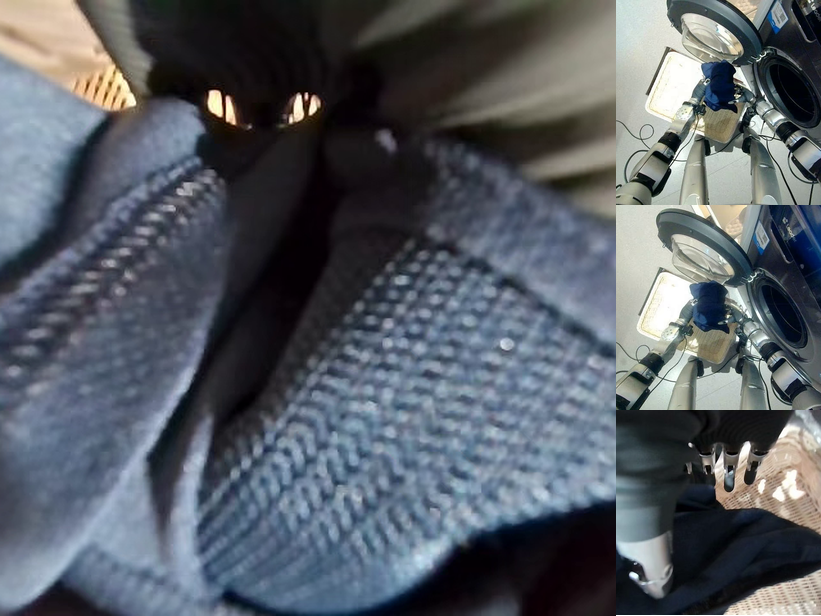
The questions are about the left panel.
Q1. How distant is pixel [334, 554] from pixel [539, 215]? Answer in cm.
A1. Approximately 5.3 cm.

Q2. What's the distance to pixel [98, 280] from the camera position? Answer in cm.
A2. The depth is 5.5 cm.

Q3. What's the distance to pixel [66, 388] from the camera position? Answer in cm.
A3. That's 6.0 cm.

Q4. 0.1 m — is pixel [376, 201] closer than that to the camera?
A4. Yep

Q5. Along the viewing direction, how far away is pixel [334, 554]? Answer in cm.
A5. That's 5.5 cm.

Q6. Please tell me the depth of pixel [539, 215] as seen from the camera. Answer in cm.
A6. It's roughly 5.5 cm from the lens.

